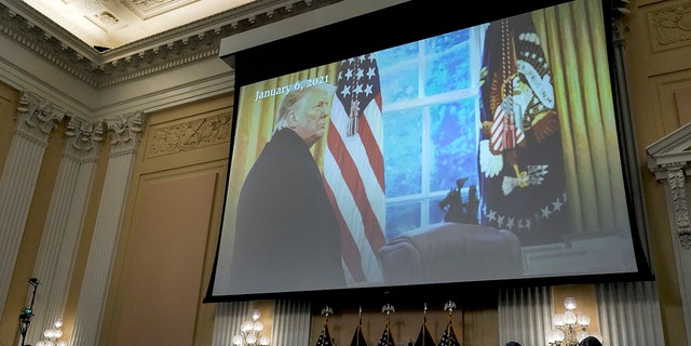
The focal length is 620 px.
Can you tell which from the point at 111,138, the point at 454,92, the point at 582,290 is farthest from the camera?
the point at 111,138

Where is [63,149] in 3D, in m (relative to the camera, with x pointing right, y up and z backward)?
(-4.07, 0.33, -8.89)

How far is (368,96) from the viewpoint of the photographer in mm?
6539

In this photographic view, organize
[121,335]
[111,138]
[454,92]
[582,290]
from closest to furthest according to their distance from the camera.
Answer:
[582,290] → [454,92] → [121,335] → [111,138]

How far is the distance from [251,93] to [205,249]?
194 centimetres

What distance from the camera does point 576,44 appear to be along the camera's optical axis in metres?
5.54

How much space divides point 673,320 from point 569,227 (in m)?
1.02

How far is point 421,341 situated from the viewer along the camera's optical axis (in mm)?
5340

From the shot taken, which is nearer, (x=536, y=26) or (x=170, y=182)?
(x=536, y=26)

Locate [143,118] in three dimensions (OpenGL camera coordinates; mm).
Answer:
(-2896, 780, -8812)

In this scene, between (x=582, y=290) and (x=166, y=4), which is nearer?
(x=582, y=290)

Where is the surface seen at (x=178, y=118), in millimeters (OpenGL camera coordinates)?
(-2327, 761, -8594)

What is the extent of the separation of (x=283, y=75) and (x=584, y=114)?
11.6ft

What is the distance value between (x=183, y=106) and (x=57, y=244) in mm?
2551

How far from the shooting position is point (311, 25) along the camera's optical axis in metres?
7.30

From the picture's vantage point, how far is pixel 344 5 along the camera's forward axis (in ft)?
23.3

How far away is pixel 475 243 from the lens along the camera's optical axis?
5.28m

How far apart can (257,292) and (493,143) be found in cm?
279

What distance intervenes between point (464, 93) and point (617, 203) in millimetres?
1791

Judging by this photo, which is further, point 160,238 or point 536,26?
point 160,238

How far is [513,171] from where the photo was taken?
5.38 metres

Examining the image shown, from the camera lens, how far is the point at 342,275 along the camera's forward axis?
5.86m

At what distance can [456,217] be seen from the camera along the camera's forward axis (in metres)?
5.48
